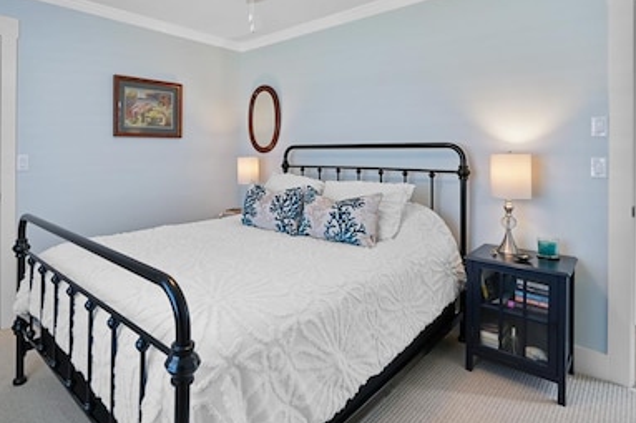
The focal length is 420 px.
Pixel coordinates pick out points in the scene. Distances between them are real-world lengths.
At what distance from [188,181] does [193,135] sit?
1.52 feet

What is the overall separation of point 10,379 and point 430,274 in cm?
243

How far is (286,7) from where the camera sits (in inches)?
128

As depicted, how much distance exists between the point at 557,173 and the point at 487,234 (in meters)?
0.57

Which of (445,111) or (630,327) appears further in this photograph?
(445,111)

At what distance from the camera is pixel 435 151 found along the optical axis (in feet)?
10.2

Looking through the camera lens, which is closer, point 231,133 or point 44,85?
point 44,85

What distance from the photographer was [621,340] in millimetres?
2592

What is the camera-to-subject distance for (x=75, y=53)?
299 cm

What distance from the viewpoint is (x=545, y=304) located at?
7.99ft

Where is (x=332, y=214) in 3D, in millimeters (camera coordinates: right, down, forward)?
(74, 0, 2682)

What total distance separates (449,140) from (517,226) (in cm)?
71

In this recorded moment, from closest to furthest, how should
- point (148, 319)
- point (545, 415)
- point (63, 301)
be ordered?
1. point (148, 319)
2. point (63, 301)
3. point (545, 415)

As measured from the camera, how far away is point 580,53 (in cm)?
251

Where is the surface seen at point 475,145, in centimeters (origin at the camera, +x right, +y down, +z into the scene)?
(104, -47, 294)

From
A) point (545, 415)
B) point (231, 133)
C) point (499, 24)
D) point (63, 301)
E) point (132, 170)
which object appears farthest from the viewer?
point (231, 133)

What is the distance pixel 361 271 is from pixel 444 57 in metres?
1.78

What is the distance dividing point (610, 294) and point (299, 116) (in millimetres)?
2563

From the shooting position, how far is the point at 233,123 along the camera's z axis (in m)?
4.40

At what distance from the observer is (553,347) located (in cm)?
239

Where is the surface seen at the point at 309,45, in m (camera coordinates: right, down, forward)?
(-0.09, -1.54, 3.71)

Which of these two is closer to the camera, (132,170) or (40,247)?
(40,247)

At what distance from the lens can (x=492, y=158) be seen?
266cm
